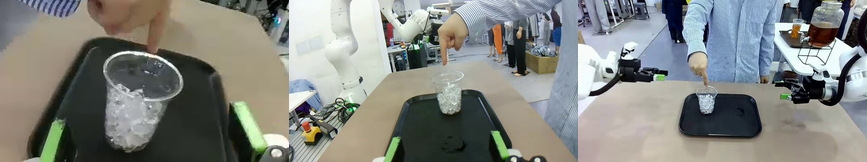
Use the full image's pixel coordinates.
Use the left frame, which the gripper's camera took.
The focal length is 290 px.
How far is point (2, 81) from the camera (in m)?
0.411
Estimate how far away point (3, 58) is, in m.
0.459
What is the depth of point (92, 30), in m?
0.618
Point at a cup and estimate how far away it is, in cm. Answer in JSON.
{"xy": [139, 103], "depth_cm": 30.8}
